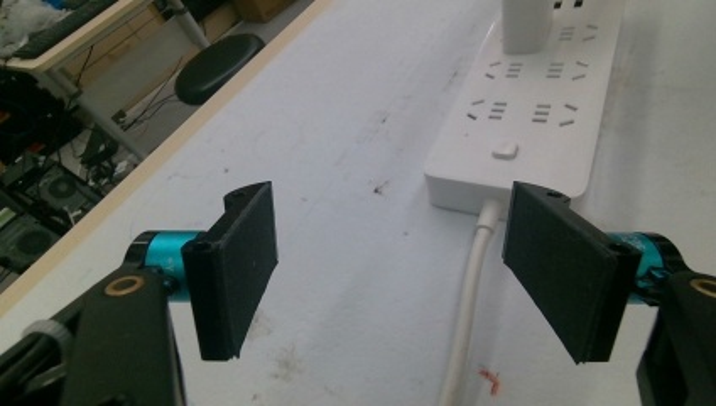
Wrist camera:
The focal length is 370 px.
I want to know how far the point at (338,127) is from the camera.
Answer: It's roughly 31.9 cm from the lens.
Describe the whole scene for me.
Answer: A gripper with two black finger pads and blue-green parts is held over a worn white tabletop with a few stains. A white power strip with a cable lies on the table, and something white is standing on its far end. Beyond the table edge there is a dark round stool, another desk and some clutter on the floor.
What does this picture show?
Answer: It shows an open black gripper above a white table with a white power strip and its cable on it.
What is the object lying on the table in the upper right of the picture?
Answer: It is a white power strip.
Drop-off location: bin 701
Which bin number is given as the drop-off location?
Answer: The drop-off location is bin 701.
